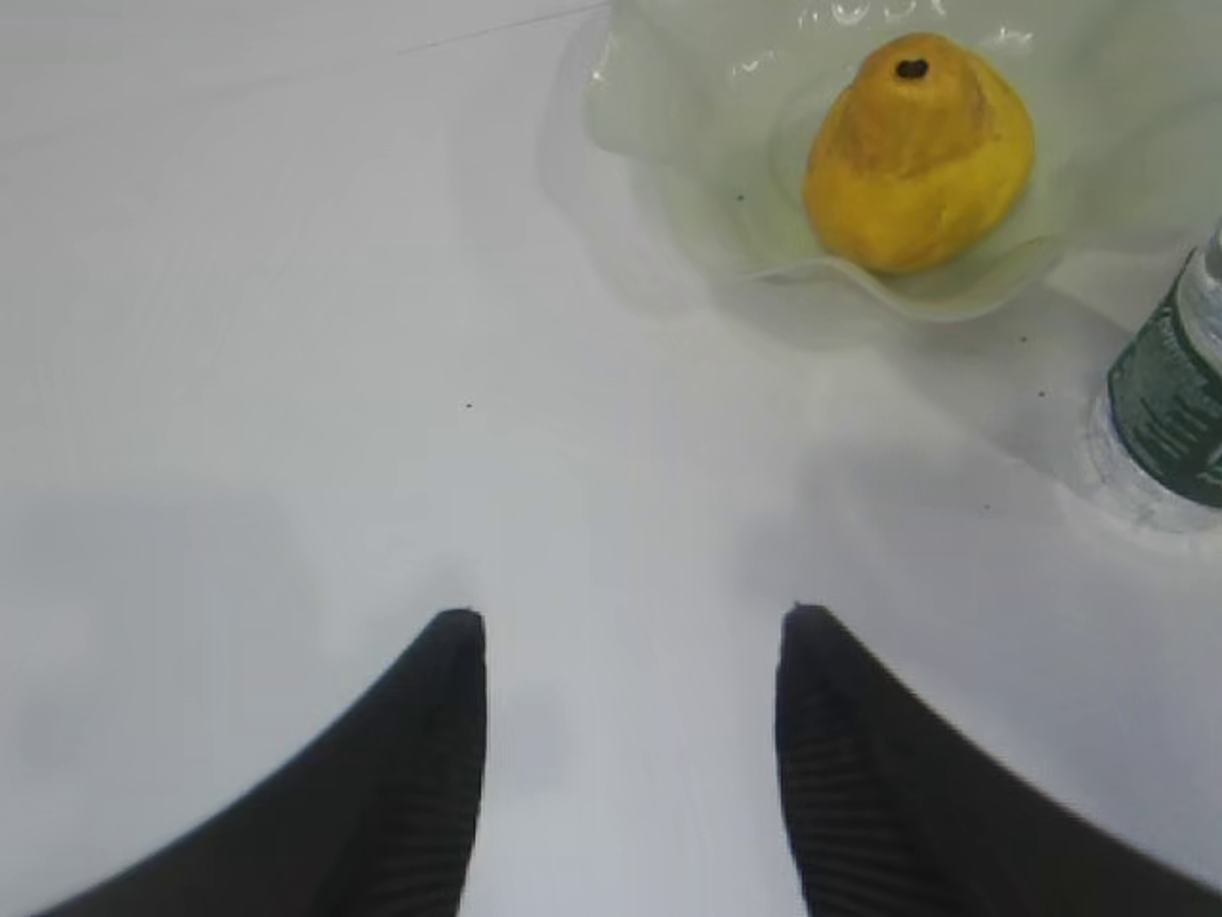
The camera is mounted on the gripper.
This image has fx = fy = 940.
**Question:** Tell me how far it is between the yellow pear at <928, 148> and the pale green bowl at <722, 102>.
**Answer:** roughly 11.8 centimetres

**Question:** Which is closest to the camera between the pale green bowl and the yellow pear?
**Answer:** the yellow pear

